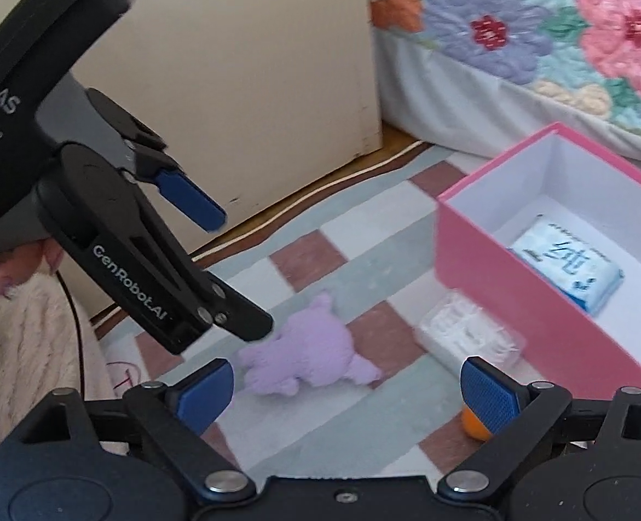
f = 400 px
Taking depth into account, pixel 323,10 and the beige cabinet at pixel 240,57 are 11 centimetres apart.
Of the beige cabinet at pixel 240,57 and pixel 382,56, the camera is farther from pixel 382,56.
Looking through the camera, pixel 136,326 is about 43 centimetres away.
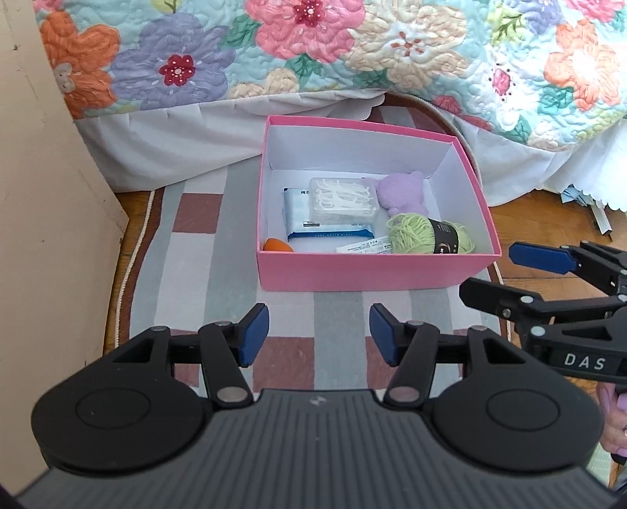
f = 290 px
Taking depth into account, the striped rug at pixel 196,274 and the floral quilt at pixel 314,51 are 34 centimetres apart.
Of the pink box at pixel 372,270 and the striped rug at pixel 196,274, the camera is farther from the striped rug.
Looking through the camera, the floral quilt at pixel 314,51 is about 34 centimetres away.
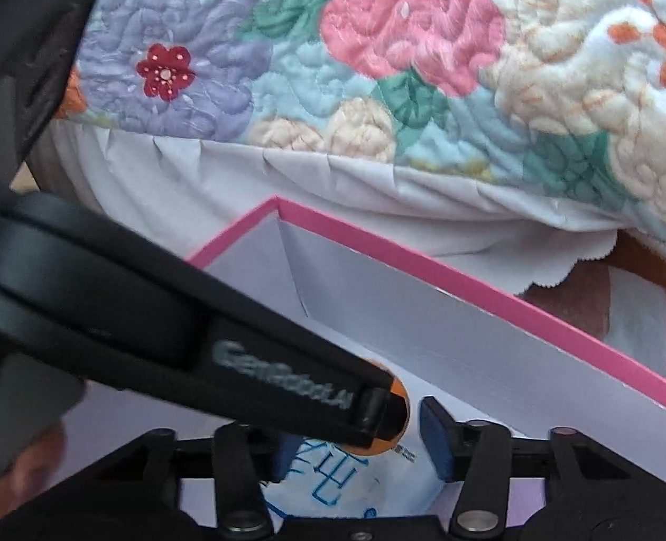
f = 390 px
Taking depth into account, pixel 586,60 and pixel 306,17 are 18 centimetres apart.
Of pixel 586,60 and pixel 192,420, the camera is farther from pixel 192,420.
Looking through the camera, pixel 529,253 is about 22 centimetres away.
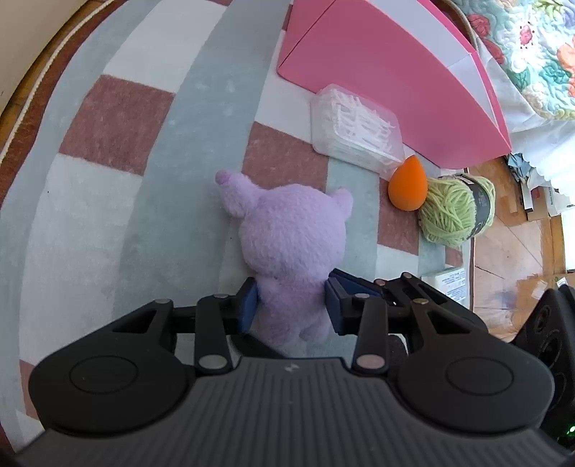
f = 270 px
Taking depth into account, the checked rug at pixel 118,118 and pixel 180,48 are 8 centimetres apart.
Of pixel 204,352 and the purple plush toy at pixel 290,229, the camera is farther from the purple plush toy at pixel 290,229.
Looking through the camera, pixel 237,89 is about 19 centimetres away.
